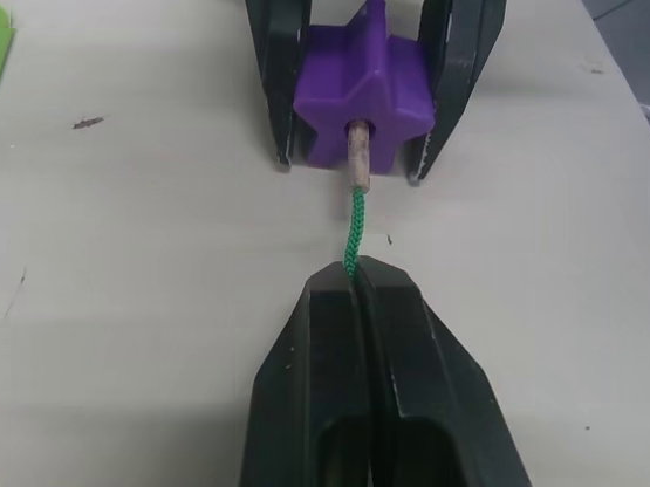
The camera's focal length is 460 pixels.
the surface at (81, 77) further from lens than the surface at (50, 303)
yes

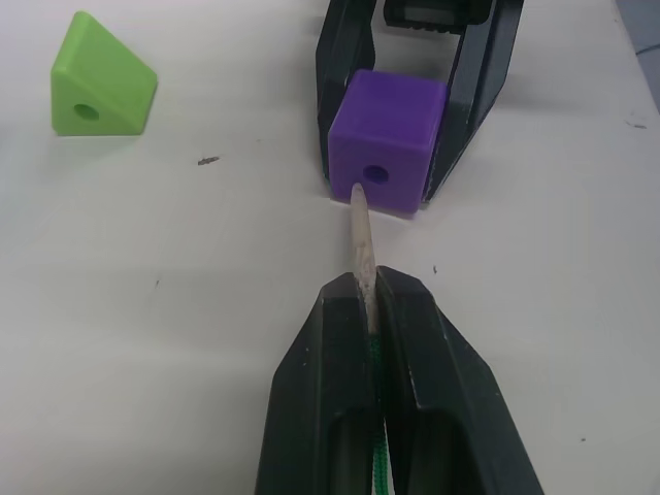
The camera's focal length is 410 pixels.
the surface at (119, 104) further from lens than the purple block at (377, 151)
yes

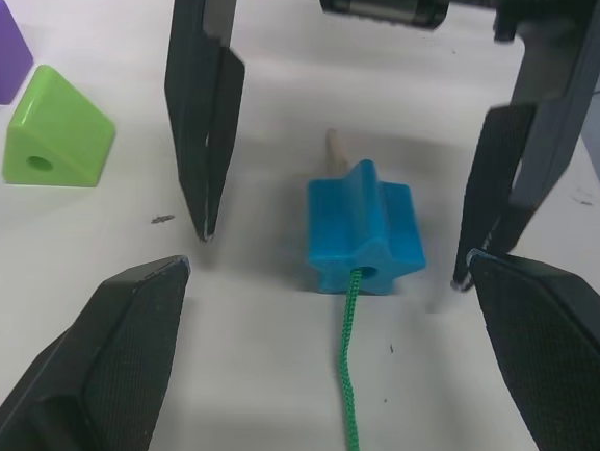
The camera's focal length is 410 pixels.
the surface at (223, 50) further from lens than the surface at (244, 221)
no

